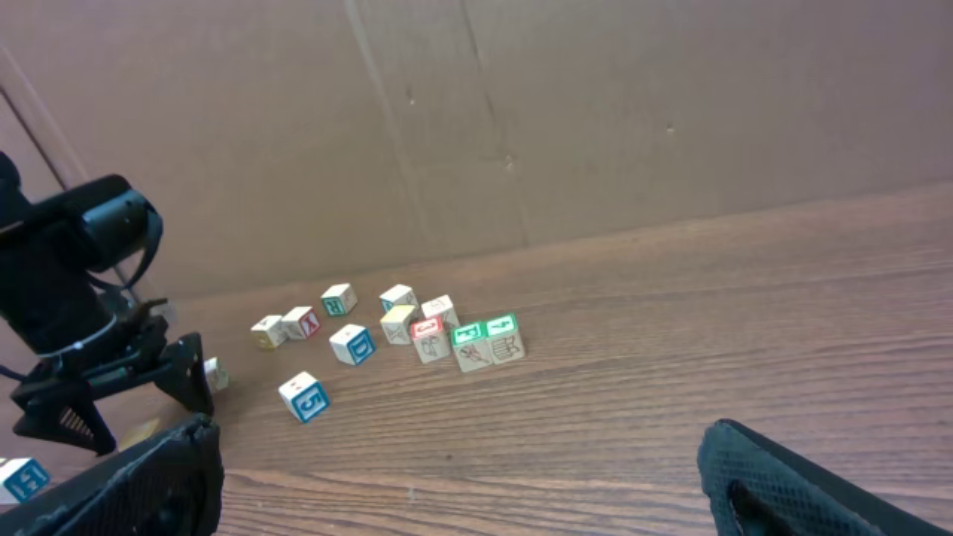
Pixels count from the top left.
(1) What is the projected distance from the fingertips to the blue-edged cube located at column 303, row 393 along the approach direction? No need to be exact. Use a full sentence.
Solution: Looking down the gripper's axis, the fingertips are behind the blue-edged cube located at column 303, row 393 by 279 mm.
(2) How far are the tips of the gripper jaws from the pale cube located at column 428, row 334? No need to be exact. Use a full sentence.
Solution: The distance from the fingertips to the pale cube located at column 428, row 334 is 373 mm.
(3) How long is a straight line from the fingertips to the whitish cube located at column 508, row 349? No need to be exact. Use a full sentence.
Solution: The whitish cube located at column 508, row 349 sits 340 mm from the gripper's fingertips.
(4) Which direction and how far sideways to align the fingertips with the blue-edged cube located at column 303, row 393? No need to be exact. Use a full sentence.
Solution: In the left-right direction, the blue-edged cube located at column 303, row 393 is displaced from the claw by 157 mm to the left.
